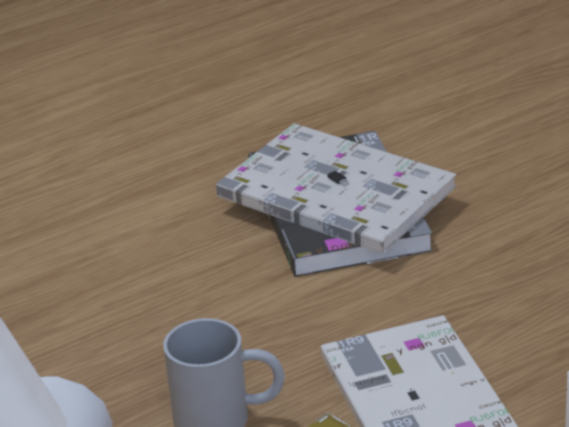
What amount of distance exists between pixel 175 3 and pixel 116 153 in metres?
0.38

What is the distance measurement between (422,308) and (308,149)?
276 mm

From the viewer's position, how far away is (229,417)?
5.101 feet

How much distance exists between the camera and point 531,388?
159.8cm

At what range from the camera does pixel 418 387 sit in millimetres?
1590

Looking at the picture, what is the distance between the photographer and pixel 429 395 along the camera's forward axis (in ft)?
5.18

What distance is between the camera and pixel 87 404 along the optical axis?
4.142ft

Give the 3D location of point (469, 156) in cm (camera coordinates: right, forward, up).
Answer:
(21.0, 194.2, 6.5)

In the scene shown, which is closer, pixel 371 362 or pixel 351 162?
pixel 371 362

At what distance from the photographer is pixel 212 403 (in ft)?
5.05

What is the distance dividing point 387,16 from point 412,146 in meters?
0.33

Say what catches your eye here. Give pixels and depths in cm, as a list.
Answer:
- mug [215,382]: 152.6 cm

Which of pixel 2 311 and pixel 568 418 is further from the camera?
pixel 2 311

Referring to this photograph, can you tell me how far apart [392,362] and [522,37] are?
684 mm

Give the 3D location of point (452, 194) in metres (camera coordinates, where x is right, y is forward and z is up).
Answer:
(0.184, 1.879, 0.021)

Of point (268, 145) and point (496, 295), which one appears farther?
point (268, 145)

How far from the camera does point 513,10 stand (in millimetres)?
2232

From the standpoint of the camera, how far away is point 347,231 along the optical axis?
1.77 metres
